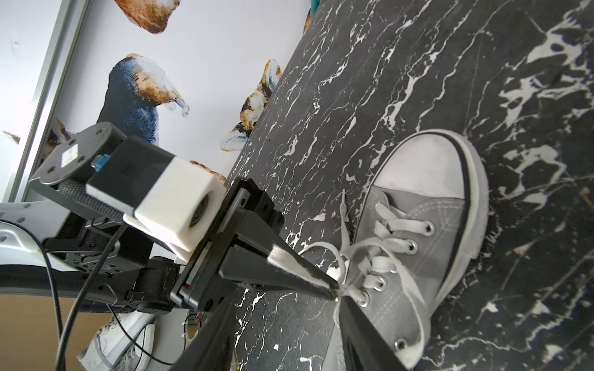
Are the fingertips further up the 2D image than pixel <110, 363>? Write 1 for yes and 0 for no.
1.
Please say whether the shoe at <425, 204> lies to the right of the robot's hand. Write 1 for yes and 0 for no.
1
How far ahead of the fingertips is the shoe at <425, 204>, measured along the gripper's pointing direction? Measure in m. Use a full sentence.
The forward offset of the shoe at <425, 204> from the gripper's fingertips along the gripper's axis is 0.067 m.
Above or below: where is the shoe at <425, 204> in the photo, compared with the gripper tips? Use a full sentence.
The shoe at <425, 204> appears above the gripper tips in the photo.
